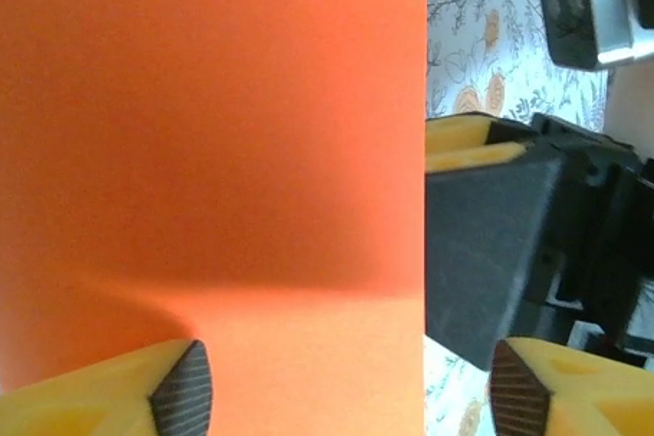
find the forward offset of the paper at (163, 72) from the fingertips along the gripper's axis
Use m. 0.007
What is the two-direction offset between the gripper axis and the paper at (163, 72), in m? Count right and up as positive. [-0.027, 0.048]
